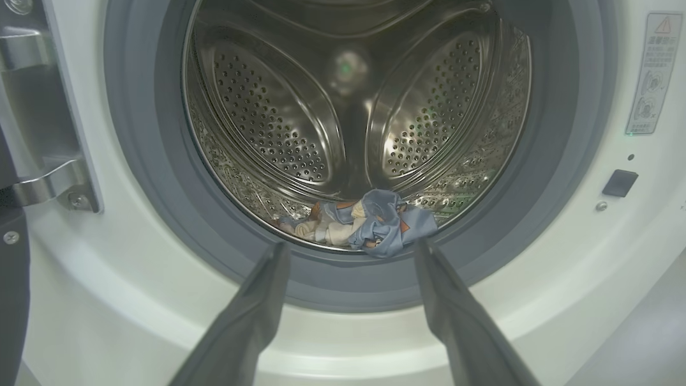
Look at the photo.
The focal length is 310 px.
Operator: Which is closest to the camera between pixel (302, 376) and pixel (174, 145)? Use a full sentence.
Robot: Comparing pixel (302, 376) with pixel (174, 145), the nearer to the camera is pixel (174, 145).
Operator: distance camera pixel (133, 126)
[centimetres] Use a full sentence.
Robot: The camera sees pixel (133, 126) at a depth of 18.6 centimetres.
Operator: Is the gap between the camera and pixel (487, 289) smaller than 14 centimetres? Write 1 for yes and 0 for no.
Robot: 0
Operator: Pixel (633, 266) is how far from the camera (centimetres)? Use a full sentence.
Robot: The scene depth at pixel (633, 266) is 24.2 centimetres.
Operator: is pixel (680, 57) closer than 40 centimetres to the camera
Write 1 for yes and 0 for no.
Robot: 1
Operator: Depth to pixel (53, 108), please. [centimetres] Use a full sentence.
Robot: Measured from the camera, pixel (53, 108) is 17.3 centimetres away.
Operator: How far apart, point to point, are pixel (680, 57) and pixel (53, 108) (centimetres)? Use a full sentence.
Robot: The distance of pixel (680, 57) from pixel (53, 108) is about 38.1 centimetres.
